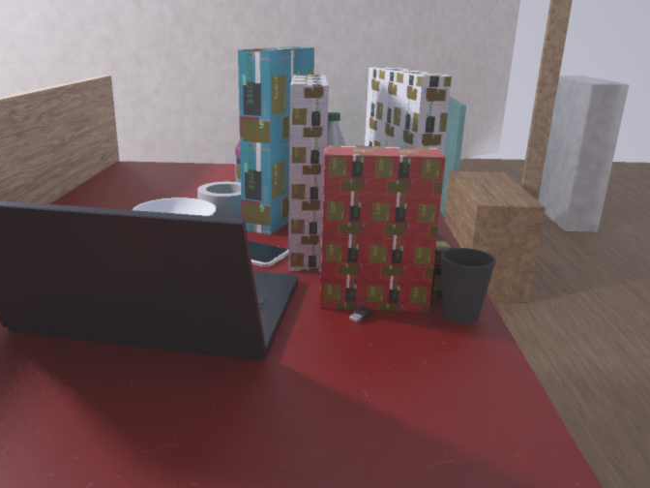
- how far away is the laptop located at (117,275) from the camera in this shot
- Around 564 mm
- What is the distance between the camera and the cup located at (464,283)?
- Around 710 mm
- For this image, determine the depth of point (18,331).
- Around 665 mm
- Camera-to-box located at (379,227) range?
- Around 718 mm
